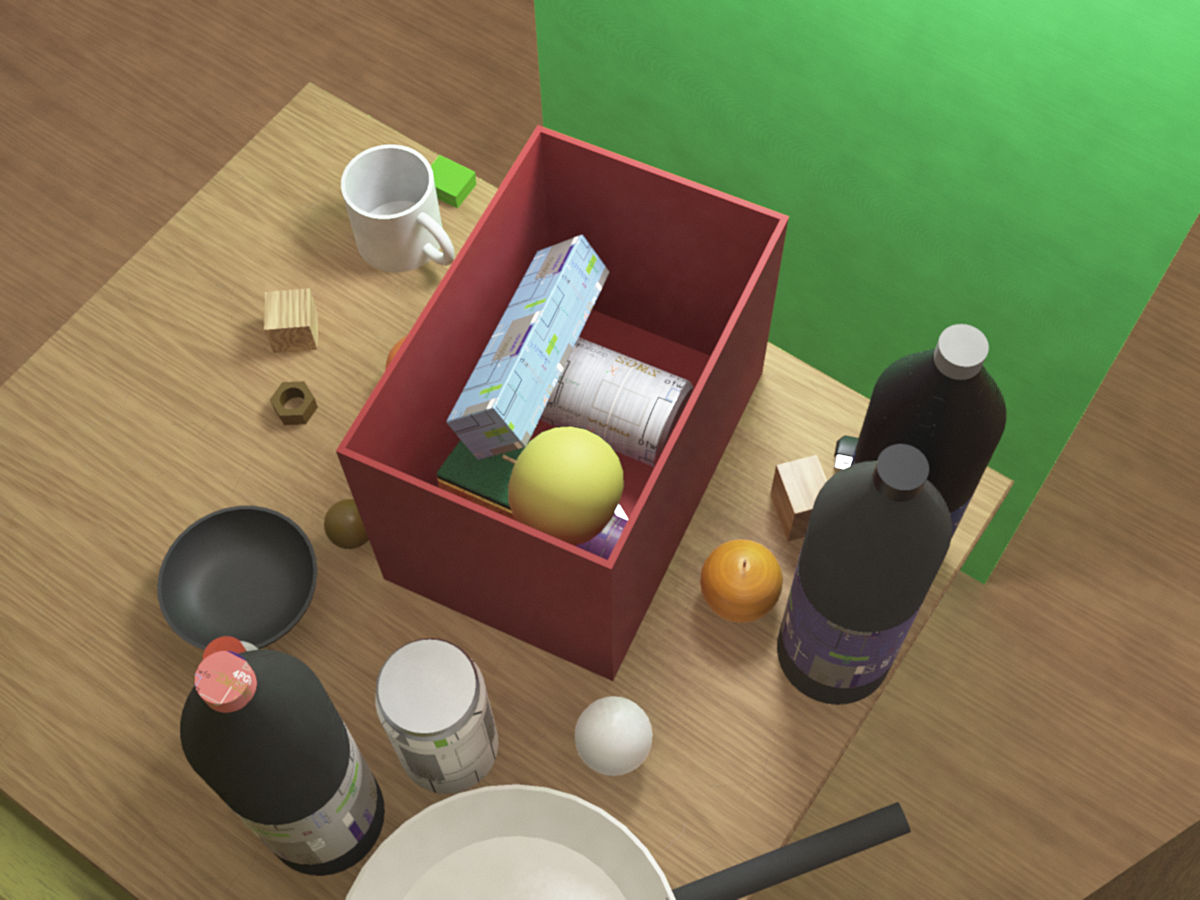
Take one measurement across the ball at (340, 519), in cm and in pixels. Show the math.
Actual size ≈ 3.7 cm
Edges: (335, 503), (351, 548)
Size in pixels = √((351 - 335)² + (548 - 503)²) = 48 px
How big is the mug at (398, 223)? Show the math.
Actual size ≈ 10.9 cm
Edges: (377, 146), (411, 269)
Size in pixels = √((411 - 377)² + (269 - 146)²) = 128 px
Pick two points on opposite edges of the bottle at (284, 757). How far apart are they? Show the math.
Actual size ≈ 8.5 cm
Edges: (231, 808), (335, 709)
Size in pixels = √((335 - 231)² + (808 - 709)²) = 144 px
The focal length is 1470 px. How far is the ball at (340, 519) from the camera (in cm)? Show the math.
Distance from the camera = focal length × actual size / size in pixels = 1470 × 3.7 / 48 = 113.3 cm
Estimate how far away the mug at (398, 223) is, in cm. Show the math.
Distance from the camera = focal length × actual size / size in pixels = 1470 × 10.9 / 128 = 125.2 cm
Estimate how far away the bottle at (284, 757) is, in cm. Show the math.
Distance from the camera = focal length × actual size / size in pixels = 1470 × 8.5 / 144 = 86.8 cm
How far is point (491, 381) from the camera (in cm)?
102.0
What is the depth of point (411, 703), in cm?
96.5
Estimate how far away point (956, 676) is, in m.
2.09
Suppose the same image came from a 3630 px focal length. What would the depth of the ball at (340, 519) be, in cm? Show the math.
Distance from the camera = focal length × actual size / size in pixels = 3630 × 3.7 / 48 = 279.8 cm
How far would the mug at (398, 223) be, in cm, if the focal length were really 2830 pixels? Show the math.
Distance from the camera = focal length × actual size / size in pixels = 2830 × 10.9 / 128 = 241.0 cm
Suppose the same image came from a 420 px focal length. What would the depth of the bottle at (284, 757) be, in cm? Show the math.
Distance from the camera = focal length × actual size / size in pixels = 420 × 8.5 / 144 = 24.8 cm
